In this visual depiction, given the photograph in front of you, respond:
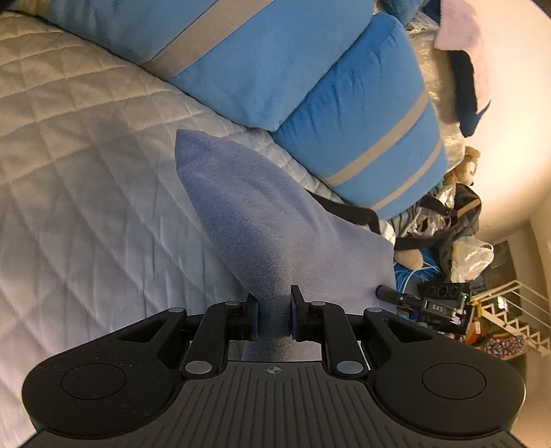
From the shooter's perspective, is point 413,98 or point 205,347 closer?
point 205,347

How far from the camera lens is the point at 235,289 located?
10.15 inches

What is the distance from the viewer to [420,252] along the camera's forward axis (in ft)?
2.79

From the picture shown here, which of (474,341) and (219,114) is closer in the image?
(219,114)

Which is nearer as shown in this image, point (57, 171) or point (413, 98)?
point (57, 171)

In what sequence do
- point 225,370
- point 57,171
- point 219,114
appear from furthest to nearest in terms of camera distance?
point 219,114 → point 57,171 → point 225,370

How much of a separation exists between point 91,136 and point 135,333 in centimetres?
19.2

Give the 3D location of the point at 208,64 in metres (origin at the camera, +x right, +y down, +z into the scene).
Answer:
(-0.076, -0.197, 0.246)

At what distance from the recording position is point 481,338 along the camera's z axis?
8.618 ft

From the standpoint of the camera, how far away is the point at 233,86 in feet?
0.93

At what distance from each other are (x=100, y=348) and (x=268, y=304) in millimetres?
78

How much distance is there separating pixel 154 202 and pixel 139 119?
9.5 centimetres

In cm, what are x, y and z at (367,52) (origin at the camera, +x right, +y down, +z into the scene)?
(15.4, -29.4, 32.0)

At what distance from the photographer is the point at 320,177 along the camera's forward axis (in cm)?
52.4

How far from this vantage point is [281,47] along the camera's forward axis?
25.8 centimetres

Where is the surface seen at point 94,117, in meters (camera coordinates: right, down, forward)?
(-0.165, -0.106, 0.176)

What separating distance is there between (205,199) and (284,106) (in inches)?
10.64

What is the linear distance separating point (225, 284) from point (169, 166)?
0.430 feet

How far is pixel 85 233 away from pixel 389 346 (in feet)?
0.65

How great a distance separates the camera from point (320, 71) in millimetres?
329

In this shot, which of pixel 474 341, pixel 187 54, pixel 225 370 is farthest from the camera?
pixel 474 341

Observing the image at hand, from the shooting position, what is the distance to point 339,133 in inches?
16.71

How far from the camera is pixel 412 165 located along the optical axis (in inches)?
22.61
